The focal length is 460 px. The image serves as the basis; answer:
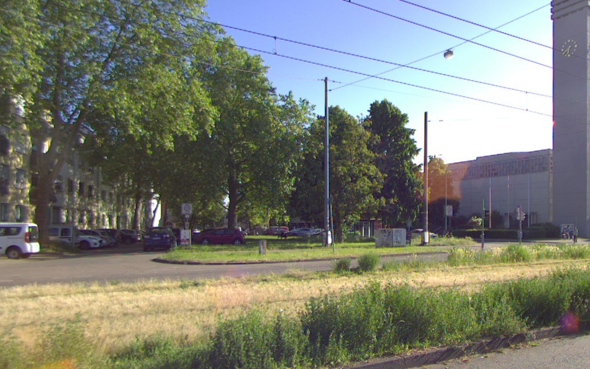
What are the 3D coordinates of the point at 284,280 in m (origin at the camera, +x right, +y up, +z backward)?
(-0.23, -2.23, -11.13)

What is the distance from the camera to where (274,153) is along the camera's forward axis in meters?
43.3

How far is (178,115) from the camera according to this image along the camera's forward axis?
3145cm

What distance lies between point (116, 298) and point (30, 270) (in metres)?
9.64

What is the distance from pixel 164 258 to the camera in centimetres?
2175

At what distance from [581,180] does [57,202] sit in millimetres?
62985

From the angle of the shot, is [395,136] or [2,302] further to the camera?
[395,136]

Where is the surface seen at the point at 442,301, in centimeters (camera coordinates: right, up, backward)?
(177, -135, -529)

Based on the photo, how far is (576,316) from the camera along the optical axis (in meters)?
6.08

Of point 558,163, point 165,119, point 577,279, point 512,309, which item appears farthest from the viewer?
point 558,163

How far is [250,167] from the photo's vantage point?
162ft

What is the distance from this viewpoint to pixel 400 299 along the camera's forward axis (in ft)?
18.1

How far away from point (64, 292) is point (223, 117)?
30362 millimetres

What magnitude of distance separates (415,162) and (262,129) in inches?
831

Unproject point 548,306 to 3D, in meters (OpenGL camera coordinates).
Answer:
(3.71, -1.69, -6.21)

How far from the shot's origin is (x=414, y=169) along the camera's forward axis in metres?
54.4

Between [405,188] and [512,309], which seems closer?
[512,309]

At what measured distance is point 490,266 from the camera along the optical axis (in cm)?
1394

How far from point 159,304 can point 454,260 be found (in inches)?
432

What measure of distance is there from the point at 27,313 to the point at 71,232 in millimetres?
28689

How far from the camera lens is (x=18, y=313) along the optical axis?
751 cm

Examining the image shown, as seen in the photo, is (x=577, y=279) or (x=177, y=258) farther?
(x=177, y=258)

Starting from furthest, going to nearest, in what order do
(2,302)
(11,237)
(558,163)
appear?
1. (558,163)
2. (11,237)
3. (2,302)
